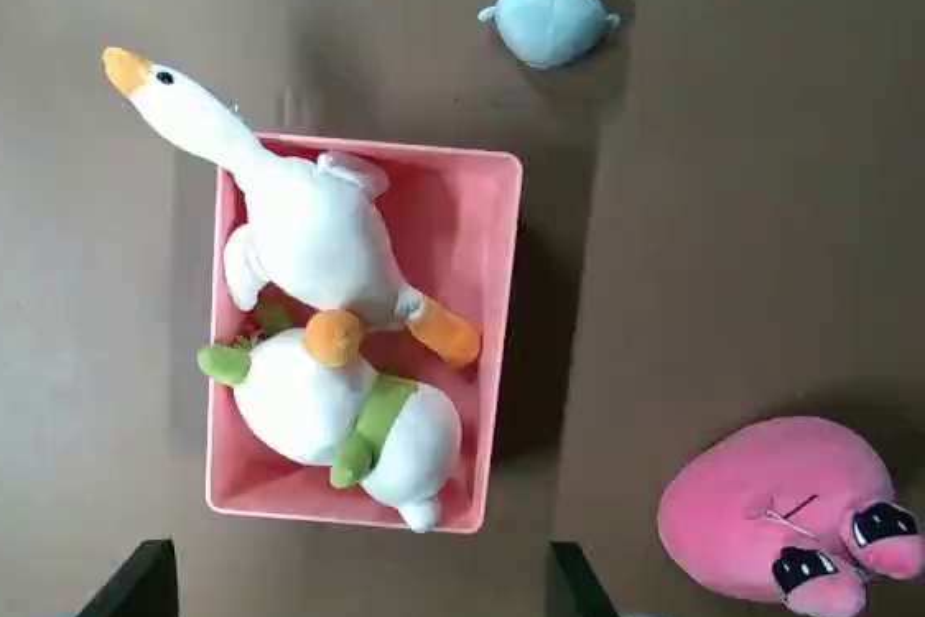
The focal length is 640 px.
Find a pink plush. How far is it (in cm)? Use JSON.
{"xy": [784, 515], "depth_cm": 50.5}
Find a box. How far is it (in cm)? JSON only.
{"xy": [448, 206], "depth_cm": 60.1}
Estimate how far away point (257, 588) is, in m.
0.668
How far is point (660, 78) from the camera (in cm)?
58.1
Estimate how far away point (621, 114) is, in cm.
58.7
